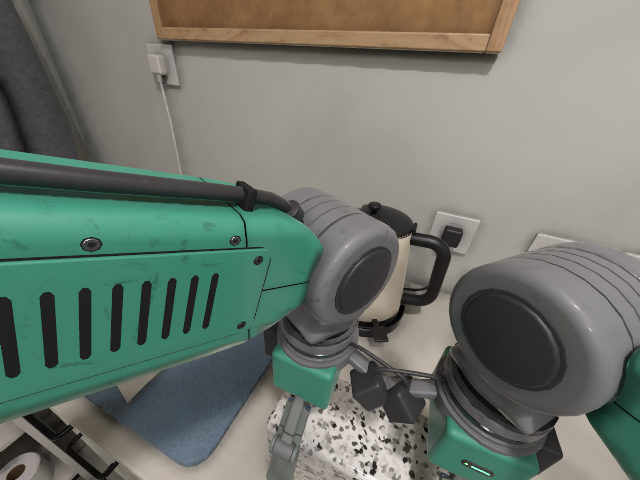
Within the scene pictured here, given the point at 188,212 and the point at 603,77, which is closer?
the point at 188,212

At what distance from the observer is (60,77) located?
817mm

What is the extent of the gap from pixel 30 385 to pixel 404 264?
45.4 cm

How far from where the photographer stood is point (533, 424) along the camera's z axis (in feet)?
0.441

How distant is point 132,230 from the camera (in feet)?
0.233

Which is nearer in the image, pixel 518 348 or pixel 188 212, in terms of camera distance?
pixel 188 212

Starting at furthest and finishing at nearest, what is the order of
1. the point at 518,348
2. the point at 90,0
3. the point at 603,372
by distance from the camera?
the point at 90,0
the point at 518,348
the point at 603,372

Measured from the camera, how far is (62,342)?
7.1cm

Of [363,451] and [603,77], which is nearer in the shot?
[363,451]

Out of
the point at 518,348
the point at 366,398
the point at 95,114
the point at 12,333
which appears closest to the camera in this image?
the point at 12,333

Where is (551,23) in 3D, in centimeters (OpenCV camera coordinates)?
(32.4, -30.3, 36.0)

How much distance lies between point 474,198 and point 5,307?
0.590m

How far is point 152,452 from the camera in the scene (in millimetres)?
334

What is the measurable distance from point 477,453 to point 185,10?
81.8 centimetres

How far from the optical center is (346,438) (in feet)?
0.865

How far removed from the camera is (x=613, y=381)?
0.095 m

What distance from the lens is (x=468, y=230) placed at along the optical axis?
52.9 cm

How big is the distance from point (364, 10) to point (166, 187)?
1.679 ft

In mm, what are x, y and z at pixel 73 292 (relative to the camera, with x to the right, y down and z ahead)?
(-65, 14, 68)

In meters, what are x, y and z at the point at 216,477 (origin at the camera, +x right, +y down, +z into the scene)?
(-0.128, 0.294, 0.318)

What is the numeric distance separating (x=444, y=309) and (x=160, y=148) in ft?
2.983

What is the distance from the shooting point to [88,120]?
2.829ft

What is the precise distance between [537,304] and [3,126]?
1125 mm
